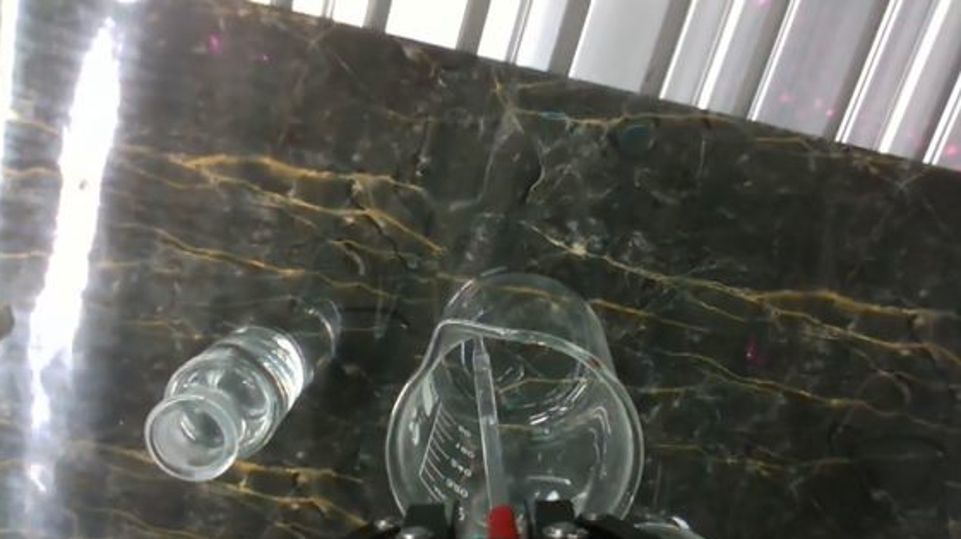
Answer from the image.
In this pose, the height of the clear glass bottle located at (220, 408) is 2.9 in.
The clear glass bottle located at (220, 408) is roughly 1.7 in across.
